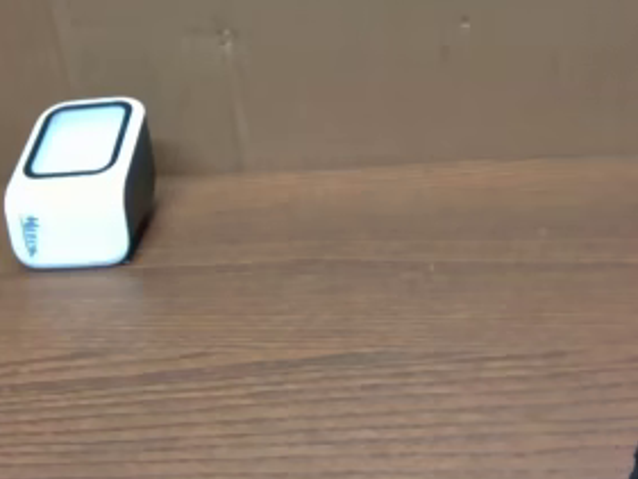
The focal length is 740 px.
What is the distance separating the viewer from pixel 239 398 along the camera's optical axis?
1.291ft

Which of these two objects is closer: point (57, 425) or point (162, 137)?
point (57, 425)

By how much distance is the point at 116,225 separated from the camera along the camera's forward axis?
51.4 cm

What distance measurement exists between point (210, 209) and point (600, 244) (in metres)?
0.293

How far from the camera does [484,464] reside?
0.341 meters

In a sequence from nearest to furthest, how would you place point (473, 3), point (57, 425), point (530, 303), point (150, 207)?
point (57, 425), point (530, 303), point (473, 3), point (150, 207)

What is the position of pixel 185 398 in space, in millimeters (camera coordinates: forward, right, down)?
(397, -72, 85)

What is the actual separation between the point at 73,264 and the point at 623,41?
0.449 metres

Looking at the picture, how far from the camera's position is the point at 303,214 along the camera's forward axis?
575mm

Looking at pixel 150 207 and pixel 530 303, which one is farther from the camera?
pixel 150 207

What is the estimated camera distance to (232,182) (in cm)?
64.2

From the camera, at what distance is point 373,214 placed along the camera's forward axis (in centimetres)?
56.4

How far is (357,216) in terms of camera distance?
56.3 cm

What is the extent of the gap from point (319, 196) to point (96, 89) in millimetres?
225

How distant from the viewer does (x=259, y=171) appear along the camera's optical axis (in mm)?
658

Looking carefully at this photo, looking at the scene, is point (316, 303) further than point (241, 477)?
Yes

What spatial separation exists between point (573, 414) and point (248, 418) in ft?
0.519

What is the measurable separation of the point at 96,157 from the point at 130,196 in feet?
0.128

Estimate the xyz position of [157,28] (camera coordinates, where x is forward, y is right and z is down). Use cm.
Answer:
(60.8, -13.6, -17.9)

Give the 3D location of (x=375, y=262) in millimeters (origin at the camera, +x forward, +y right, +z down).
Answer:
(503, 38, 15)

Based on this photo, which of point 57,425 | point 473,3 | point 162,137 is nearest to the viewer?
point 57,425

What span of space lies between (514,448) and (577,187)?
0.282 metres

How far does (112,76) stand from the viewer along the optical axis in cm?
63.4
